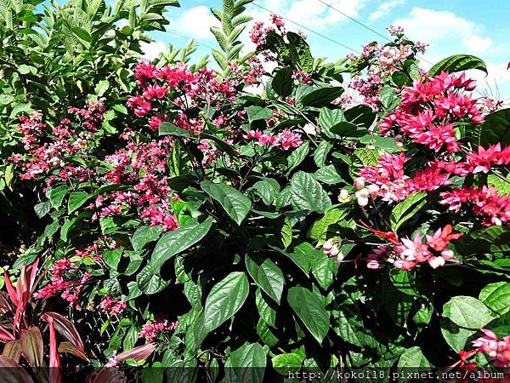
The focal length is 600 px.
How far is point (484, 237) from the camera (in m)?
0.967
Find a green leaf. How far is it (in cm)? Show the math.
Pixel: (178, 241)
Edges: (150, 260), (212, 218)
Span in pixels = sqrt((212 - 150)^2 + (260 - 218)^2) = 75 px
Physical span ≈ 14.0 cm
Depth = focal length * physical span / span in pixels = 600 * 14.0 / 75 = 112.0 cm
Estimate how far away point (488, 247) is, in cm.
98.8
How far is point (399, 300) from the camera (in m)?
1.092
